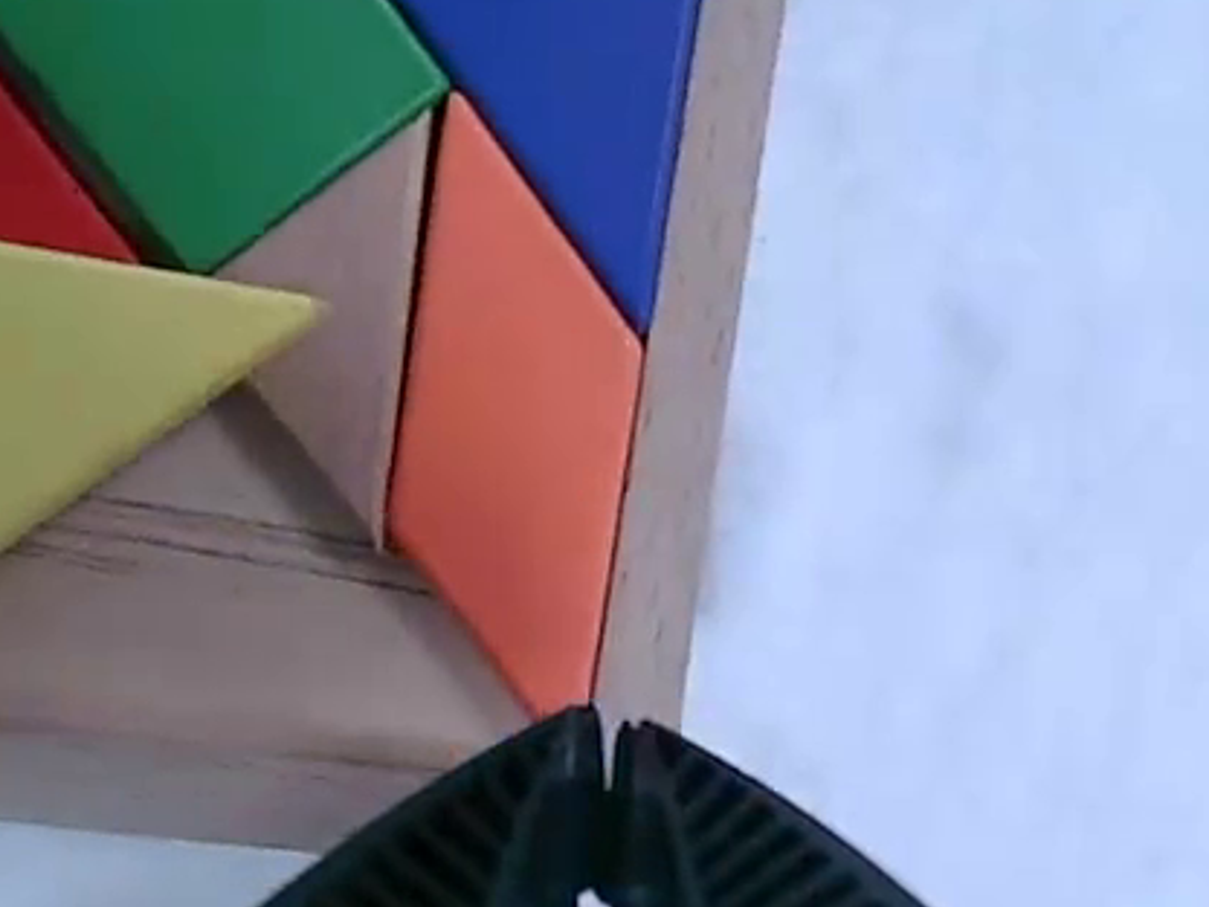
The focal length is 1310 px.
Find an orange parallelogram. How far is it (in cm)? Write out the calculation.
Location: (517, 441)
Edge pixels: (404, 392), (634, 425)
Apparent size = √((634 − 404)² + (425 − 392)²) = 232 px
Actual size ≈ 2.8 cm
Depth = focal length × actual size / apparent size = 1310 × 2.8 / 232 = 15.8 cm
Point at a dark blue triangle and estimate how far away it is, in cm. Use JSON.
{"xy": [549, 39], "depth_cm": 15.3}
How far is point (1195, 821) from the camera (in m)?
0.174
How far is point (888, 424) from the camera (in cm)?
16.6
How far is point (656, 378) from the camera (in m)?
0.159
